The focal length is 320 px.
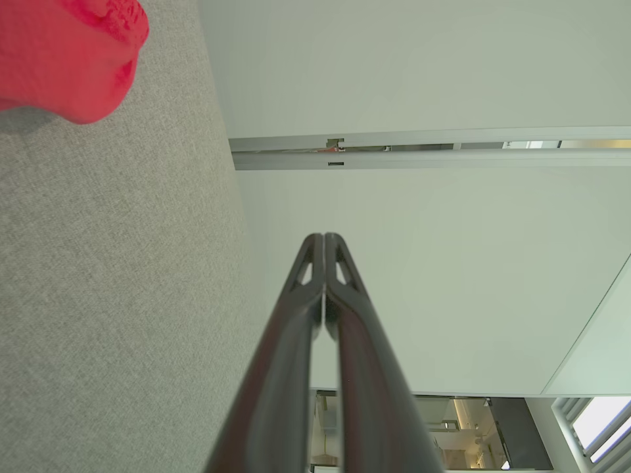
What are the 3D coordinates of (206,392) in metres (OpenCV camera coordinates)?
(-0.105, 0.150, 0.310)

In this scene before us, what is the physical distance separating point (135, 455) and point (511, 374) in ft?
3.847

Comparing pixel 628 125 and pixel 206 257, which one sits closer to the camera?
pixel 206 257

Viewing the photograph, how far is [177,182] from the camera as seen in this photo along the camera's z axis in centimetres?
25.8

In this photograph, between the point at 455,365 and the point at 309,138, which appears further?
the point at 455,365

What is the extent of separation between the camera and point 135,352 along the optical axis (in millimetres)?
209

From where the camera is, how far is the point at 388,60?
57.6cm

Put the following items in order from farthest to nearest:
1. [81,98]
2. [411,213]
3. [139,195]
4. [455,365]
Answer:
1. [455,365]
2. [411,213]
3. [139,195]
4. [81,98]

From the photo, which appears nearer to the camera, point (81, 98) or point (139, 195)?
point (81, 98)

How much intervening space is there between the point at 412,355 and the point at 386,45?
0.895 metres

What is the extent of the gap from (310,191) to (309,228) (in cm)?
9.9

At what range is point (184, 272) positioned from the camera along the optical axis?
10.61 inches

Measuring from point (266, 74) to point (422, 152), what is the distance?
0.353 meters

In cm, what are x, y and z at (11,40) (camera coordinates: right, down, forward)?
(-8.3, -5.4, 8.1)

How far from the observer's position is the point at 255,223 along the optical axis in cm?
80.0

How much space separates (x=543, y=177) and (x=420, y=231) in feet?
0.928

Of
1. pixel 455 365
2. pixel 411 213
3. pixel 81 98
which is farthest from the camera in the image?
pixel 455 365

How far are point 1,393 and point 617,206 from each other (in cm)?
101.5

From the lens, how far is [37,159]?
14.3 centimetres

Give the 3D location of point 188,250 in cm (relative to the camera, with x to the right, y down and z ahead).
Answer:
(-10.9, 1.2, 27.6)

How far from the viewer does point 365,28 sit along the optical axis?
21.61 inches

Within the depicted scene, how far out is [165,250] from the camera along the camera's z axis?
0.242 m

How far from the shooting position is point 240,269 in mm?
411
